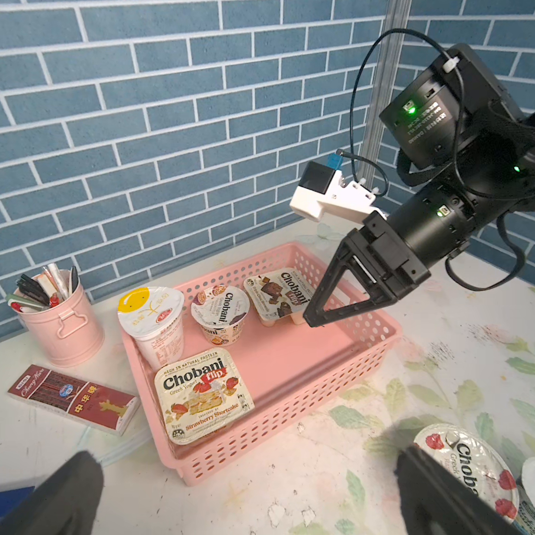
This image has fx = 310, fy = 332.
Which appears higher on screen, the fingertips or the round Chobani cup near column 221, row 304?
the round Chobani cup near column 221, row 304
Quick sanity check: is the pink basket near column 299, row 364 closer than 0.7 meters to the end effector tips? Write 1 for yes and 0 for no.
1
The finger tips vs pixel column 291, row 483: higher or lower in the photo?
higher
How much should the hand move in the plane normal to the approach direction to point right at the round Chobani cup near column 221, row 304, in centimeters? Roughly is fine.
left: 4 / down: 18
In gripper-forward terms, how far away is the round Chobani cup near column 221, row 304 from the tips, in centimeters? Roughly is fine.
37
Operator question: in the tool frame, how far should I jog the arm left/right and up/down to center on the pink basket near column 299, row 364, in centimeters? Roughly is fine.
right: 8 / down: 24
